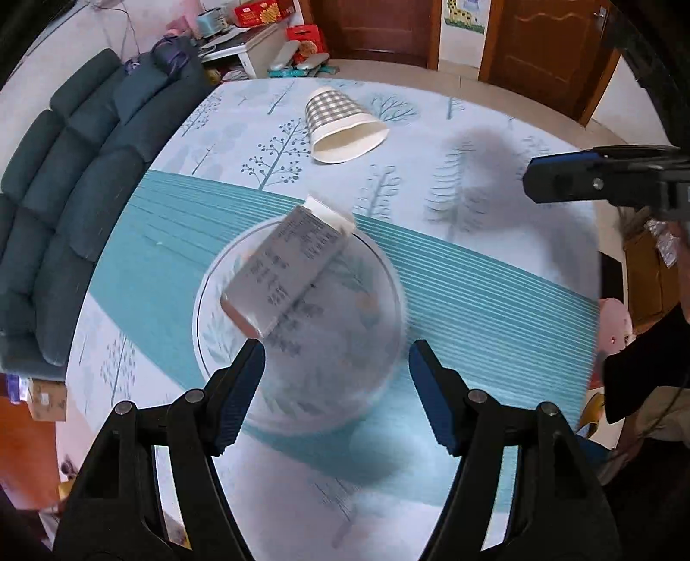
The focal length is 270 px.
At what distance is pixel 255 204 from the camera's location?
304 millimetres

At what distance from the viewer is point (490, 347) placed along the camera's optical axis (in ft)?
0.703

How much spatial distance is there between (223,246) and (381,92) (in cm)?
33.1

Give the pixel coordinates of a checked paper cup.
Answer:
(343,127)

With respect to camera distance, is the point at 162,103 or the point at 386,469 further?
the point at 162,103

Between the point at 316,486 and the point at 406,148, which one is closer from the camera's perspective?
the point at 316,486

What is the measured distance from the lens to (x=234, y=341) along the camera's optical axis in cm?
25.0

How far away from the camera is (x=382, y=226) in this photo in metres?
0.269

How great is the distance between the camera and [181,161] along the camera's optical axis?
361 mm

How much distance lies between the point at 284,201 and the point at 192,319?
0.174m

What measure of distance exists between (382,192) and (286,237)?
11.7cm

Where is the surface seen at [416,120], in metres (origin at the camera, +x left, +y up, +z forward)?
(-0.107, 0.216, 0.317)

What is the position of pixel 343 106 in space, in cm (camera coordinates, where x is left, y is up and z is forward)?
(-0.4, 19.9, 27.1)

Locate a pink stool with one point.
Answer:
[617, 319]

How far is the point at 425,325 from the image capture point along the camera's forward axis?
9.09 inches

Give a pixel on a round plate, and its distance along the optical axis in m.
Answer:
(380, 345), 0.232 m

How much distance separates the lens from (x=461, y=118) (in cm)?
31.0

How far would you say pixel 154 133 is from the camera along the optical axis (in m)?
1.114

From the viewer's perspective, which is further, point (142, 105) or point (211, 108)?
point (142, 105)

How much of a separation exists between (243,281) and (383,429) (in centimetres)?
18.8
